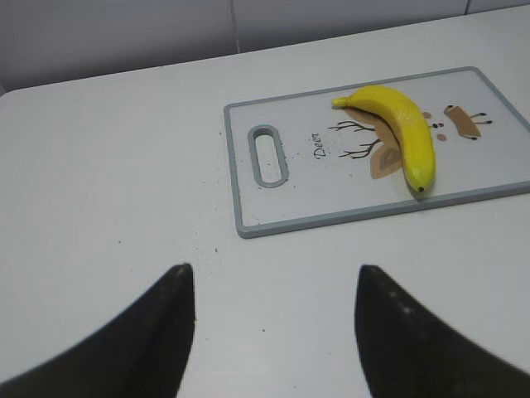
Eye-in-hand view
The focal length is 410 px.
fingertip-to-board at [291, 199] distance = 31.8 cm
